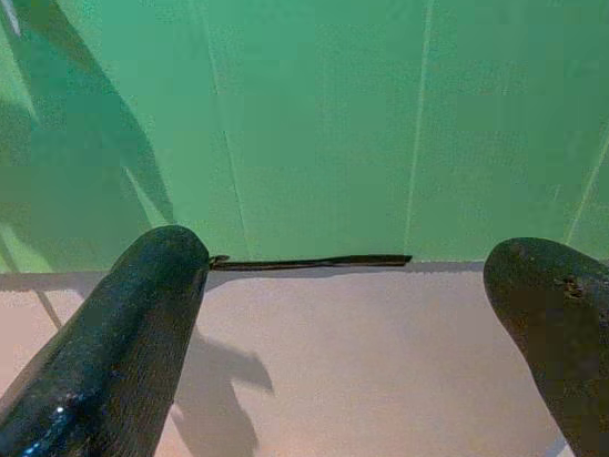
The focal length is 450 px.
How far apart are pixel (111,64) and pixel (600,366) in real space, point to point? 27.0 cm
Compared to pixel (600,366), how much farther from the lens is pixel (16,97)? 20.5 cm
depth check: pixel (298,169) vs pixel (296,403), which is farther pixel (296,403)
Give me the depth of pixel (345,406). 48.2 cm
Is pixel (111,64) at less than 50 cm from the camera? yes
